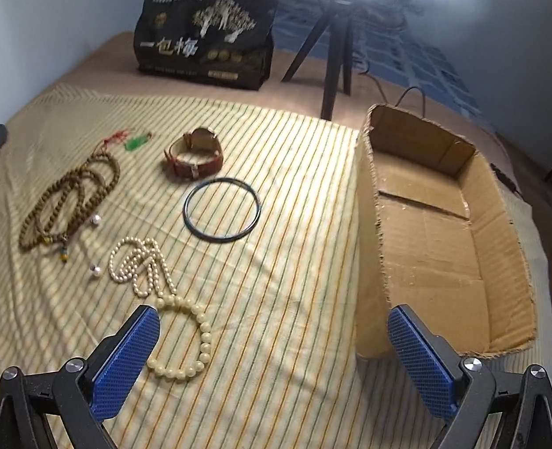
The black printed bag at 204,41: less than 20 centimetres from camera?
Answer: no
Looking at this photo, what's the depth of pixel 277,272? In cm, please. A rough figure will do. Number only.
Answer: 21
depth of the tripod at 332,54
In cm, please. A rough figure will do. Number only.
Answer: 31
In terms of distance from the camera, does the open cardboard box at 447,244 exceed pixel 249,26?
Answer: no
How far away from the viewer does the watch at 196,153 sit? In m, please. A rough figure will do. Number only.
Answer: 0.28
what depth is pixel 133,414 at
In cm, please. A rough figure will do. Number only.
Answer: 14
